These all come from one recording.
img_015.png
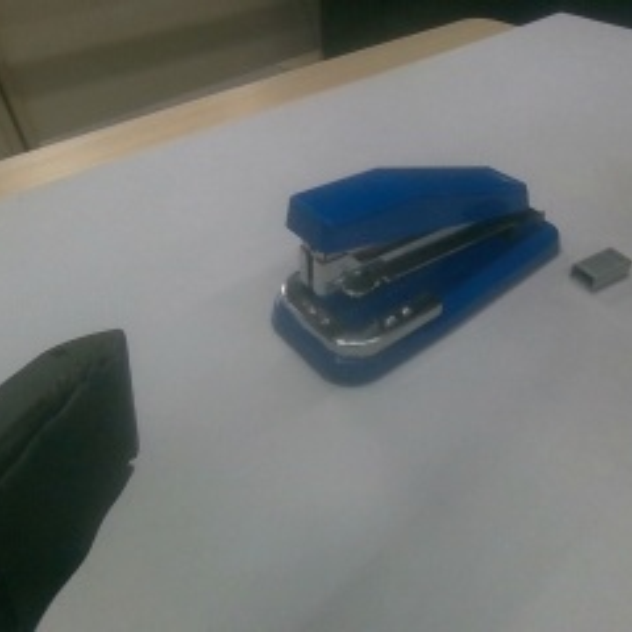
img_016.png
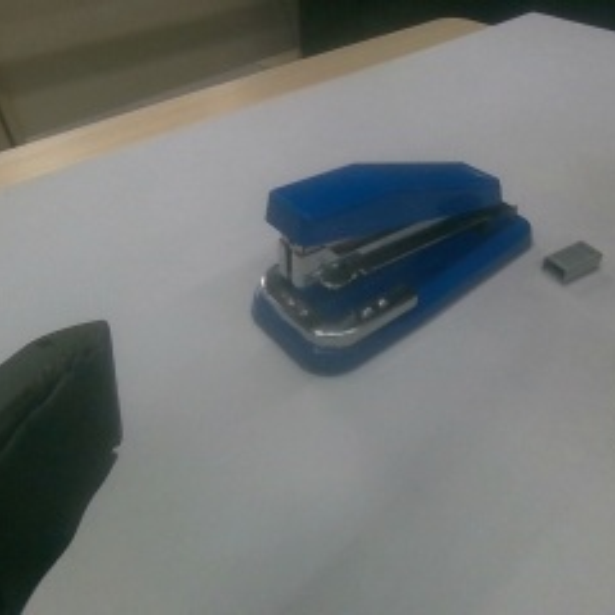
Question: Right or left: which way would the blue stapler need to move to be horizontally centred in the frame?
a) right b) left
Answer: b) left

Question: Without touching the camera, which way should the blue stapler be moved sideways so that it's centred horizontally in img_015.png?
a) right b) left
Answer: b) left

